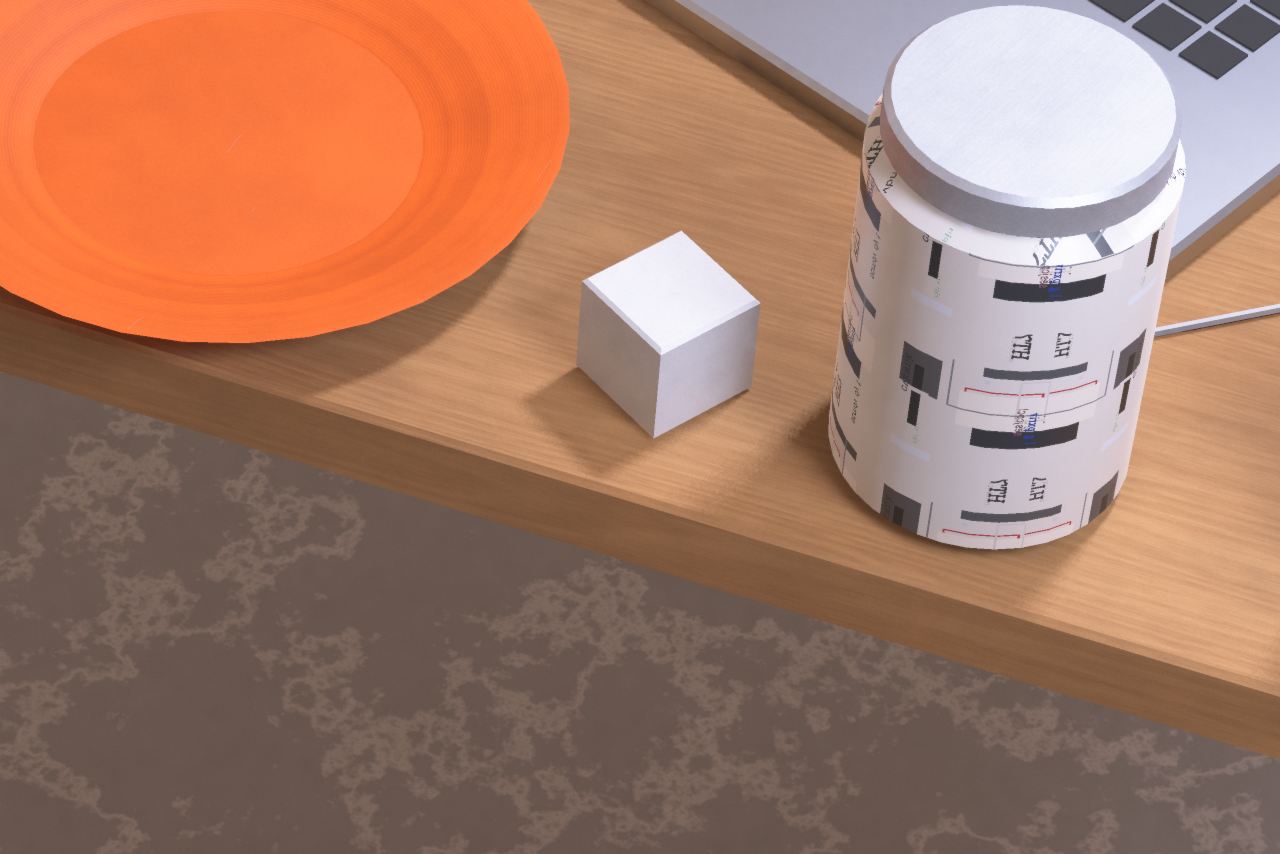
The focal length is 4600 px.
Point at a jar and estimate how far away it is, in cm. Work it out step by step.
Pixel: (1005, 276)
Endpoints: (850, 246), (1159, 307)
Size in pixels = √((1159 - 850)² + (307 - 246)²) = 315 px
True size ≈ 8.8 cm
Distance from the camera = focal length × true size / size in pixels = 4600 × 8.8 / 315 = 128.5 cm
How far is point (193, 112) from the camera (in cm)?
144.5
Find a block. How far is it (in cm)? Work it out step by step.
Pixel: (667, 333)
Endpoints: (628, 257), (708, 408)
Size in pixels = √((708 - 628)² + (408 - 257)²) = 171 px
True size ≈ 5.1 cm
Distance from the camera = focal length × true size / size in pixels = 4600 × 5.1 / 171 = 137.2 cm
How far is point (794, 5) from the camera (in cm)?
148.5
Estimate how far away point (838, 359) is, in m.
1.337
